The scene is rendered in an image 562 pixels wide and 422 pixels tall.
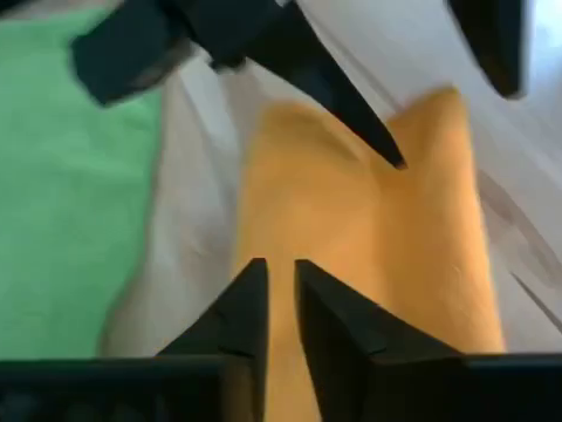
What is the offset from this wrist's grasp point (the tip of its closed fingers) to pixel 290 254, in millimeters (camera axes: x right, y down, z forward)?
(1, 0, 57)

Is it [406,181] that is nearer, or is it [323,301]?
[323,301]

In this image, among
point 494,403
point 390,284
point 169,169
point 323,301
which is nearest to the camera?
point 494,403

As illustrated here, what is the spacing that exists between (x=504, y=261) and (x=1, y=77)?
37.3 centimetres

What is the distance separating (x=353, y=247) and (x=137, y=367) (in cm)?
14.0

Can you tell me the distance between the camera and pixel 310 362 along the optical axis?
0.091 metres

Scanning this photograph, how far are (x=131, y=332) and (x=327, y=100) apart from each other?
14.1 centimetres

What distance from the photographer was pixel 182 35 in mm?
108

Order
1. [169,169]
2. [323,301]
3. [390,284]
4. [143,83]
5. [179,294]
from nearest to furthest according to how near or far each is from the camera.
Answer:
[323,301], [143,83], [390,284], [179,294], [169,169]

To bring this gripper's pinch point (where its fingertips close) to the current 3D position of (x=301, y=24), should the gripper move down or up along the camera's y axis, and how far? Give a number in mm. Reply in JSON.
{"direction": "up", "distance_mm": 73}

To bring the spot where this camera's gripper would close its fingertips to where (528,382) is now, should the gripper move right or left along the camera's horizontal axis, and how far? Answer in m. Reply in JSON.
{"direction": "right", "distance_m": 0.020}

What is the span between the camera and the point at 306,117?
0.655ft

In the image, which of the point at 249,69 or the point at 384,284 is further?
the point at 249,69

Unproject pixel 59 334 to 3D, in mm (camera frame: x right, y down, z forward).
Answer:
(-111, 62, 182)

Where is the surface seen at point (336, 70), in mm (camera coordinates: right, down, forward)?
(17, -45, 122)

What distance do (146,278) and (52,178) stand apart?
0.103m

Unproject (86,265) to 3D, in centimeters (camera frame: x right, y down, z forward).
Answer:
(-10.6, 3.0, 19.9)

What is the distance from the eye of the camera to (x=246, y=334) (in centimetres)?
6.3

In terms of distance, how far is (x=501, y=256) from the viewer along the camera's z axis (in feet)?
0.571

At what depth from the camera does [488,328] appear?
13.7 centimetres

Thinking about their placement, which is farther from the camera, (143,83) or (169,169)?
(169,169)

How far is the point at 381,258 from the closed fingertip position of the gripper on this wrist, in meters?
0.066

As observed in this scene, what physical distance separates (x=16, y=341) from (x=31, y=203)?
8.7cm

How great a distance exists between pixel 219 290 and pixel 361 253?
2.76 inches

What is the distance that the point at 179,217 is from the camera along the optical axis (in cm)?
20.8

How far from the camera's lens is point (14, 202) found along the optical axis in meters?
0.230

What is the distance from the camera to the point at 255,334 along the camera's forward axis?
63mm
